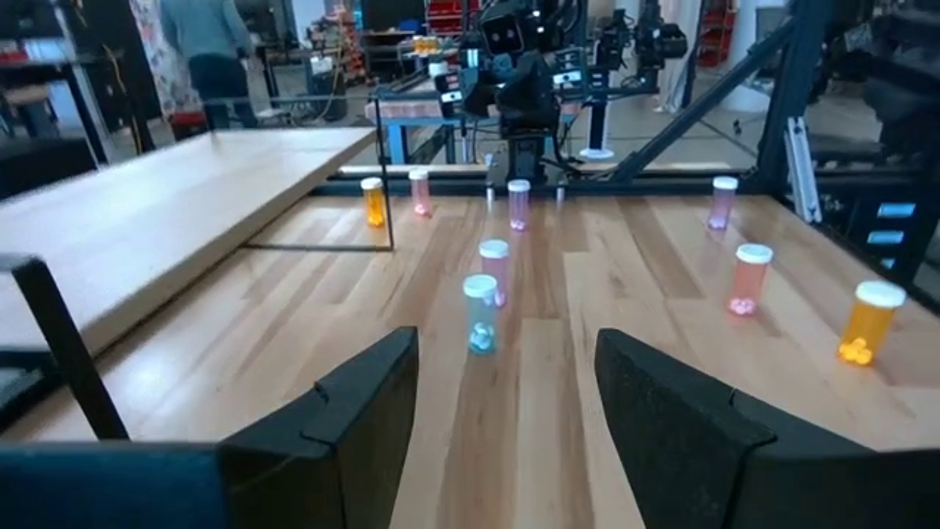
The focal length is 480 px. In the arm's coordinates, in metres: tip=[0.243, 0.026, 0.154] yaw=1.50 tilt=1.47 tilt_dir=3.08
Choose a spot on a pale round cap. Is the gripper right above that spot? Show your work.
Pale round cap: at (883, 294)
Going straight down, the gripper lands: below the picture
Gap right in the picture: about 0.278 m
Gap up in the picture: about 0.207 m
Picture right, in the arm's axes = (cos(yaw), sin(yaw)) = (cos(1.50), sin(1.50)) = (0.071, 0.997)
Picture up, in the arm's axes = (-sin(yaw), cos(yaw)) = (-0.997, 0.071)
Move = gap right * picture right + gap up * picture up = 0.278 * (0.071, 0.997) + 0.207 * (-0.997, 0.071) = (-0.187, 0.292) m
Target = tip + move = (0.243, 0.026) + (-0.187, 0.292) = (0.056, 0.318) m
Length of the move = sqrt((-0.187)^2 + 0.292^2) = 0.347 m
Lined up (within 0.02 m)? 0.347 >= 0.02, so no
